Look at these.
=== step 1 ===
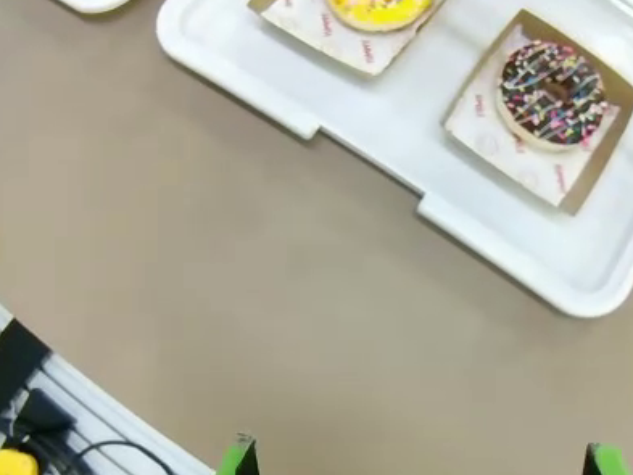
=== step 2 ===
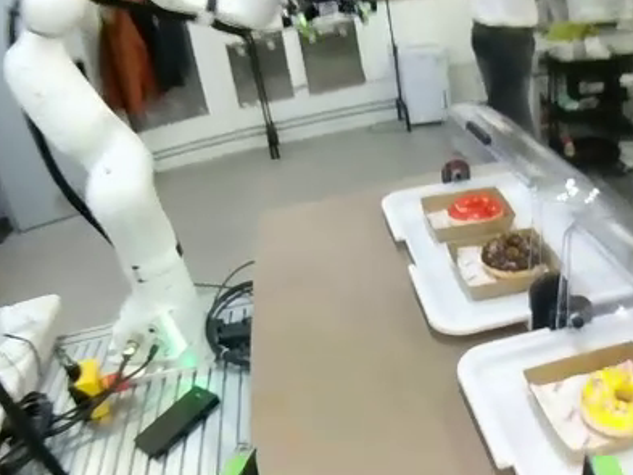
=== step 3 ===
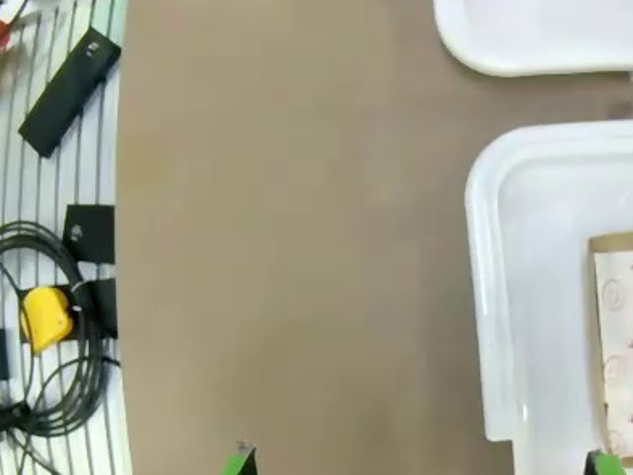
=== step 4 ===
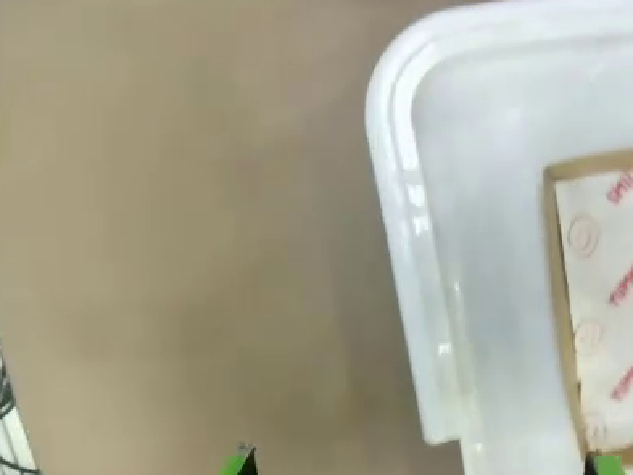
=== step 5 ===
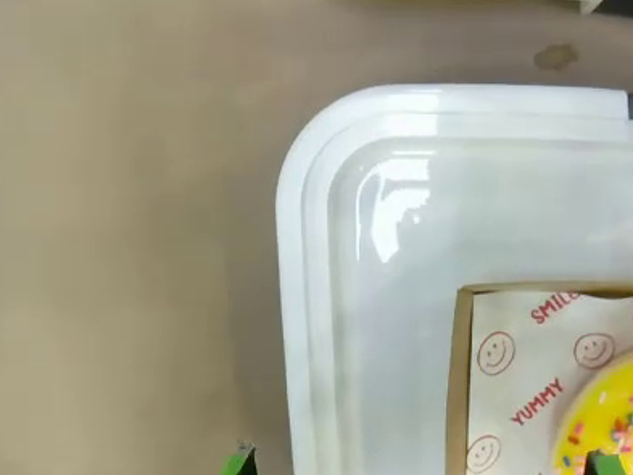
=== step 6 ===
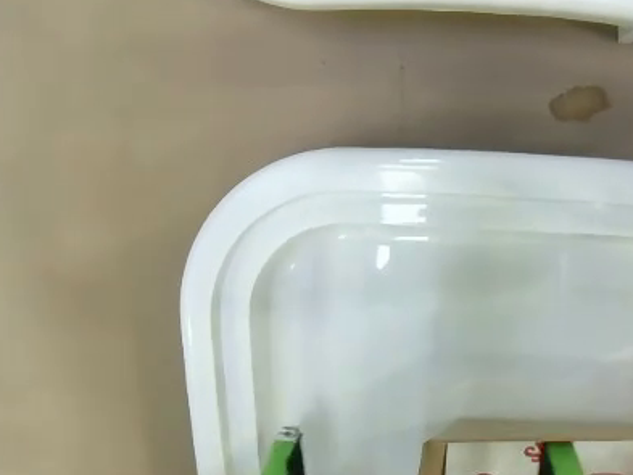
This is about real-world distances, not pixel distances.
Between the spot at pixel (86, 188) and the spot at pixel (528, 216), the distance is 137 mm.
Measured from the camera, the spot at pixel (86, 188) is 184 mm away.
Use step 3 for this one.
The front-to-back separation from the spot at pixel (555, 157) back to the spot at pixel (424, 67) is 52 mm.
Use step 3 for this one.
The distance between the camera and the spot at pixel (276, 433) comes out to 366 mm.
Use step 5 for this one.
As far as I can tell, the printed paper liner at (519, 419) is 222 mm from the camera.
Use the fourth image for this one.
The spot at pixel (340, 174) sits 267 mm from the camera.
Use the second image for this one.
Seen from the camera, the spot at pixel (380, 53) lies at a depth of 4383 mm.
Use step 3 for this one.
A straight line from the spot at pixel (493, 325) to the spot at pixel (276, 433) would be 158 mm long.
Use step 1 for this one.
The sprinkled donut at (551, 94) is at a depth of 446 mm.
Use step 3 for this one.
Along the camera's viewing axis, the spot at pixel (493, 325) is 312 mm out.
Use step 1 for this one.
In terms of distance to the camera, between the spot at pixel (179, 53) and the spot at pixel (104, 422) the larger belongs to the spot at pixel (104, 422).
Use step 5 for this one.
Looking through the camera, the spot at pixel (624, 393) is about 188 mm away.
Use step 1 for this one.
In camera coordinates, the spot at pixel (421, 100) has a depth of 470 mm.
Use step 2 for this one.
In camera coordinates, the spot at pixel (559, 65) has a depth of 3012 mm.
